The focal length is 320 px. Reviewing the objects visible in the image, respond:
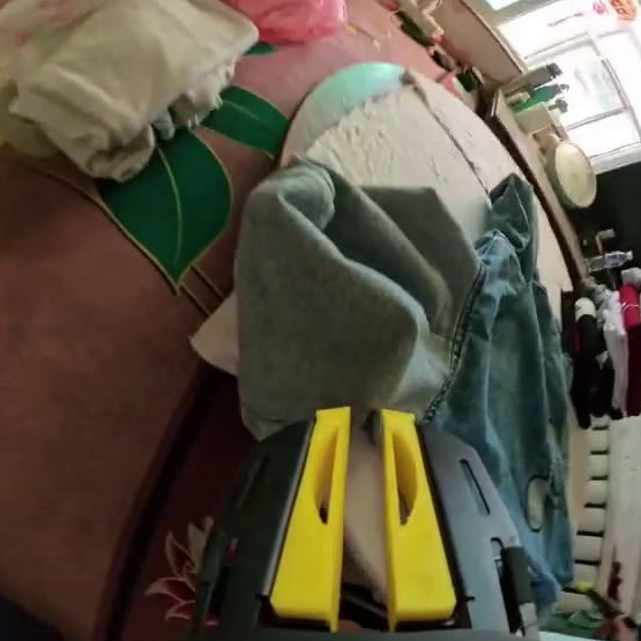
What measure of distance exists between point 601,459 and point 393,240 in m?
1.500

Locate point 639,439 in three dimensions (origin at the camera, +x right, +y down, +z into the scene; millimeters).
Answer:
(1425, 423, 921)

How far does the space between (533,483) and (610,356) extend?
460 mm

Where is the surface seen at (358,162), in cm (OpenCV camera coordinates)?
(4.0, -19.3, 37.8)

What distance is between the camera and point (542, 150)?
1259 millimetres

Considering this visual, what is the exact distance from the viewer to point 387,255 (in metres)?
0.292

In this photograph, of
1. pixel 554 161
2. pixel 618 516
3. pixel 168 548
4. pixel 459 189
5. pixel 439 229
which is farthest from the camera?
pixel 554 161

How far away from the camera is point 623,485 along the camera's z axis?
850 mm

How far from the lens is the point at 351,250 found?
0.288 m

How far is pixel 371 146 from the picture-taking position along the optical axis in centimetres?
40.6

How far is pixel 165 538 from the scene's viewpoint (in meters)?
0.219

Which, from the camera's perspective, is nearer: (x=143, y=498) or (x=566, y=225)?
(x=143, y=498)

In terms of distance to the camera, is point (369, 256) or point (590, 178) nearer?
point (369, 256)

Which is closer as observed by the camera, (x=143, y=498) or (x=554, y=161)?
(x=143, y=498)

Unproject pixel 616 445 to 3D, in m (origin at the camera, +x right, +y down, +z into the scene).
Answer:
(1.326, 0.467, 0.979)

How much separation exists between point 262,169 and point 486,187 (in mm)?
491

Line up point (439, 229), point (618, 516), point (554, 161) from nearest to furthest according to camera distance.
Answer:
1. point (439, 229)
2. point (618, 516)
3. point (554, 161)

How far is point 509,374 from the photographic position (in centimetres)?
44.6

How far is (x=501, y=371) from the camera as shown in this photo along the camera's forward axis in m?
0.432

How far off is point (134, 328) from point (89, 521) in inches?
6.57

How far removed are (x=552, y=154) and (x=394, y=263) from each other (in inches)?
59.81

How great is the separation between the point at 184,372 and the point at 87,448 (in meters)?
0.108

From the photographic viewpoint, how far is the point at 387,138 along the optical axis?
440 millimetres
